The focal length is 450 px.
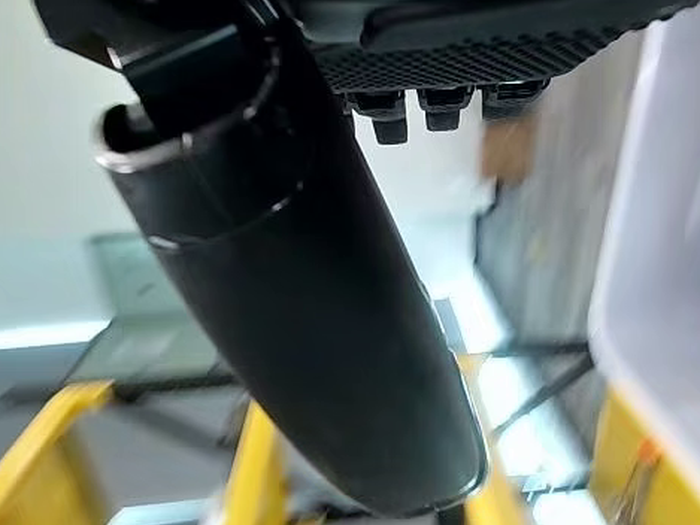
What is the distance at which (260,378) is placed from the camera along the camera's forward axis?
6.7 cm

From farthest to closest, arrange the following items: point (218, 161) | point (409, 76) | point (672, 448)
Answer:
point (672, 448) → point (409, 76) → point (218, 161)

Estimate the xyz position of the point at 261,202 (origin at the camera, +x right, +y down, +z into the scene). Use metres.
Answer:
(-0.010, -0.007, 0.053)

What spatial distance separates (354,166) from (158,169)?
2.3 cm

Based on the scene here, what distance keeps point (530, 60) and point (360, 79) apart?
0.101ft

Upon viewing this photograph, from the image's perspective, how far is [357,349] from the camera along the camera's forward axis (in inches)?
2.53

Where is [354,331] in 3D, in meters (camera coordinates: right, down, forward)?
(0.000, 0.010, 0.063)

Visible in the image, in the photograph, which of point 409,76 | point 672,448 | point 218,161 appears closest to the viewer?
point 218,161

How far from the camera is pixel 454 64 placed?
0.077 metres

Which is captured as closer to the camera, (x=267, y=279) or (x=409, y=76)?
(x=267, y=279)

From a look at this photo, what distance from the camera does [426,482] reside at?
8.3 centimetres

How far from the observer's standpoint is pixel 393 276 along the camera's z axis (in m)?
0.064

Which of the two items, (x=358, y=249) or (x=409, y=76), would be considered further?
(x=409, y=76)

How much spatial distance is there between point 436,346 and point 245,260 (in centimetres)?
3.5

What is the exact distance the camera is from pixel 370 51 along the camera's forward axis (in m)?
0.065

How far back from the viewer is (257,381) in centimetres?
6.8

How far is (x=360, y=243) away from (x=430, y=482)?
0.170 feet

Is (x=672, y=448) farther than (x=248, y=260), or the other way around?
(x=672, y=448)

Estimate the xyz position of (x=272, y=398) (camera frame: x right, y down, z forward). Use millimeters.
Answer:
(-12, 21, 70)

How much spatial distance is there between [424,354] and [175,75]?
5.1 cm

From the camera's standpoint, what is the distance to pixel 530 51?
0.068 metres

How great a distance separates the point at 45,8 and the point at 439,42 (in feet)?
0.158

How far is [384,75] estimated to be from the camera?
0.264ft
